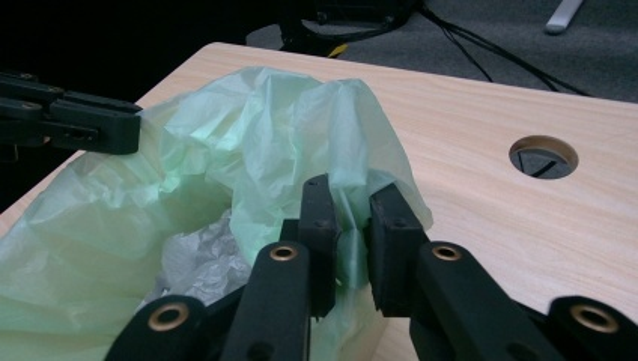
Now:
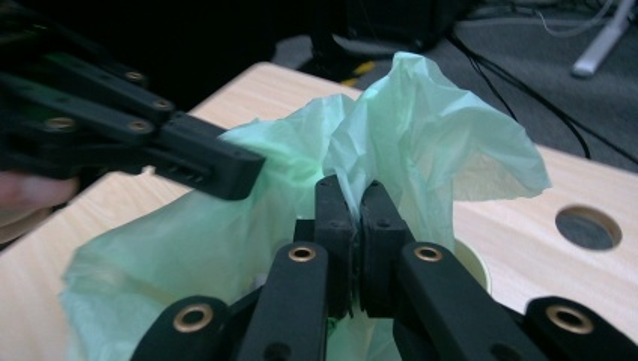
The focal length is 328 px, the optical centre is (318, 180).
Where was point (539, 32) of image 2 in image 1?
out of view
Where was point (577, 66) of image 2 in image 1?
[549, 23]
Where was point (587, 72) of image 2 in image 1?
[560, 28]
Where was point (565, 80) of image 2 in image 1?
[538, 38]
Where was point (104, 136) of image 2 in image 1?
moved
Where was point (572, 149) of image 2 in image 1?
hidden
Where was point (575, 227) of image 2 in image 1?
[531, 159]
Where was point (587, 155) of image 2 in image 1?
hidden
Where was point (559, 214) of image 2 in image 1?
[513, 148]
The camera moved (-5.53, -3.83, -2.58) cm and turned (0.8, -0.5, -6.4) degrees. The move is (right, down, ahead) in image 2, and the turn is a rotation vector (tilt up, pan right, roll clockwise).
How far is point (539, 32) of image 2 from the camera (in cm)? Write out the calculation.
Same point in image 1: out of view, so can't triangulate
Estimated depth ≈ 159.0 cm
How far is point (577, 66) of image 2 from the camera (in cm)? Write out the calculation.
Same point in image 1: (549, 23)
Lens distortion: small
Corrected for the turn = (549, 23) rotated by (-0.8, 0.5, 6.4) degrees = (568, 54)
Shift in y = 54 - 66 = -12 px
Pixels from centre = 54 - 180 = -126 px
Depth = (focal length × move down - pixels from centre × move ahead) / shift = (328 × (-3.83) - (-126) × (-2.58)) / (-12) = (-1256.24 - 325.08) / (-12) = -1581.32 / (-12) = 131.8 cm
